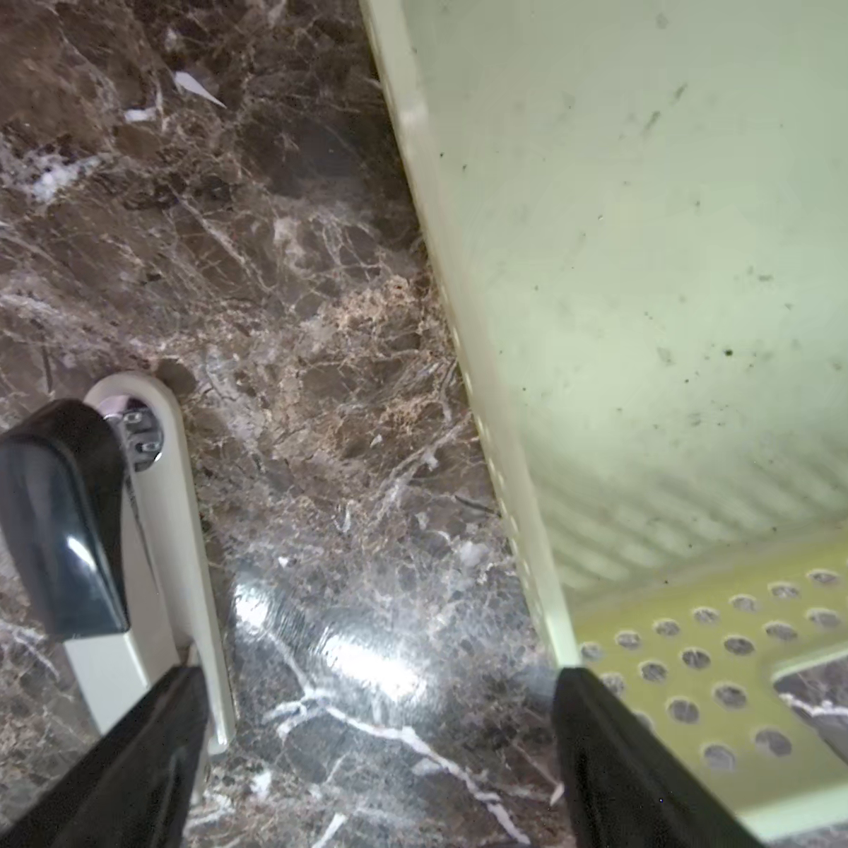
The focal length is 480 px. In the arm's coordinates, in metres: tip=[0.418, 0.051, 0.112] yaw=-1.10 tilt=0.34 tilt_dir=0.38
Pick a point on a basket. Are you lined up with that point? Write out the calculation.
Basket: pixel (745, 207)
Where the gripper would land: (372, 520)
Gap right in the image ~ 0.138 m
Gap up in the image ~ 0.112 m
Image right, in the arm's axes = (cos(yaw), sin(yaw)) = (cos(-1.10), sin(-1.10)) = (0.454, -0.891)
Image up, in the arm's axes = (-sin(yaw), cos(yaw)) = (0.891, 0.454)
Move = gap right * image right + gap up * image up = 0.138 * (0.454, -0.891) + 0.112 * (0.891, 0.454) = (0.162, -0.072) m
Target = tip + move = (0.418, 0.051) + (0.162, -0.072) = (0.580, -0.021) m
Length of the move = sqrt(0.162**2 + (-0.072)**2) = 0.177 m
Lined up (within 0.02 m)? 0.177 >= 0.02, so no
